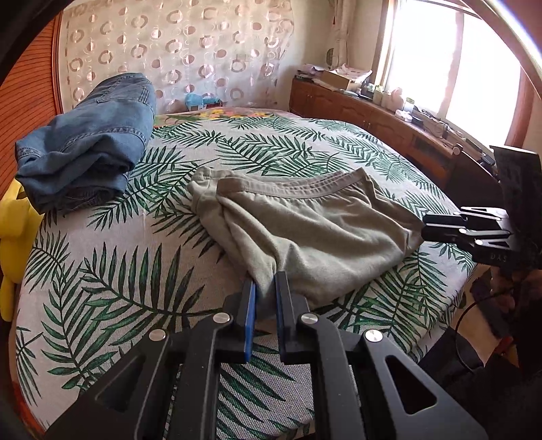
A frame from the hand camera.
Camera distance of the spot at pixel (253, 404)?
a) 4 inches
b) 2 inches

a)

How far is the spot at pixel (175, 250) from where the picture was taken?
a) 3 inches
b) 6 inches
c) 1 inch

b)

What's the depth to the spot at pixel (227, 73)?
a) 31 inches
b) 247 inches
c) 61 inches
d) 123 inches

c)

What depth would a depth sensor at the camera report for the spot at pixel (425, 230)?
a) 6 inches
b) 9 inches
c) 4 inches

a)

